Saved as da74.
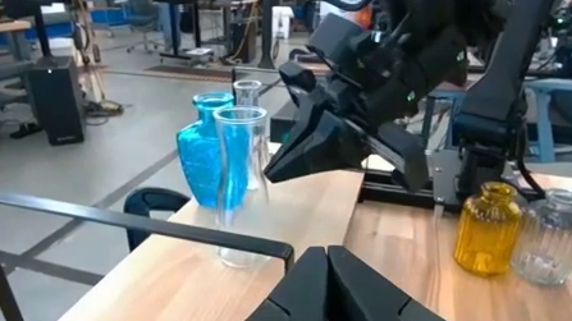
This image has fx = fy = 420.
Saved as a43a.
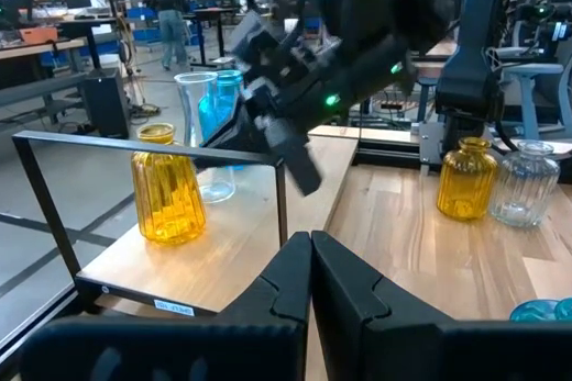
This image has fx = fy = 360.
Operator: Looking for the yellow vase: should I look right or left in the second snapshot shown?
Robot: right
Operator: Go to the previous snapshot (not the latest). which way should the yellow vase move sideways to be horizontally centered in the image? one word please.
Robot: left
